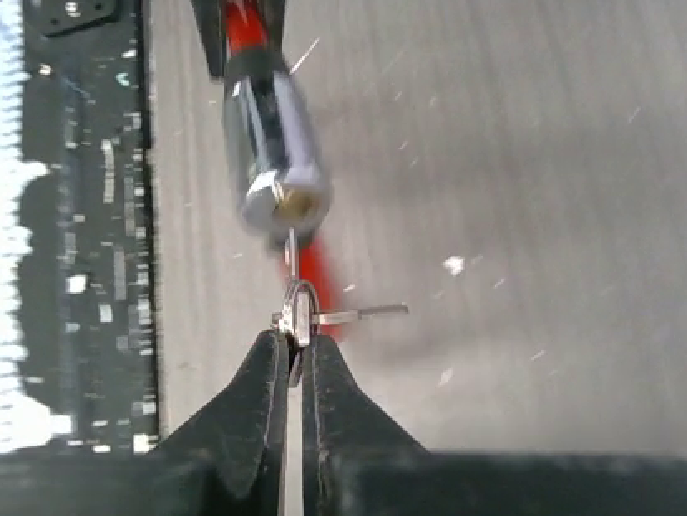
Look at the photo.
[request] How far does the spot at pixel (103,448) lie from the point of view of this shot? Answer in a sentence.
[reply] The z-distance from the camera to the spot at pixel (103,448) is 40.7 centimetres.
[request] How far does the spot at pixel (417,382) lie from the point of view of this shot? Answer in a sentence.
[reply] The z-distance from the camera to the spot at pixel (417,382) is 37.1 centimetres.
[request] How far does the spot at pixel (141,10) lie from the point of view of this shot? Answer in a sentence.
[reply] The z-distance from the camera to the spot at pixel (141,10) is 49.9 centimetres.
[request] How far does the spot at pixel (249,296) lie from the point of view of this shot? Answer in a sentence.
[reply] The z-distance from the camera to the spot at pixel (249,296) is 40.9 centimetres.
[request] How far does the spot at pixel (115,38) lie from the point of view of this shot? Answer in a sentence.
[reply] The z-distance from the camera to the spot at pixel (115,38) is 49.0 centimetres.
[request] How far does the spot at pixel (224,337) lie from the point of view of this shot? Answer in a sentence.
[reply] The z-distance from the camera to the spot at pixel (224,337) is 40.7 centimetres.
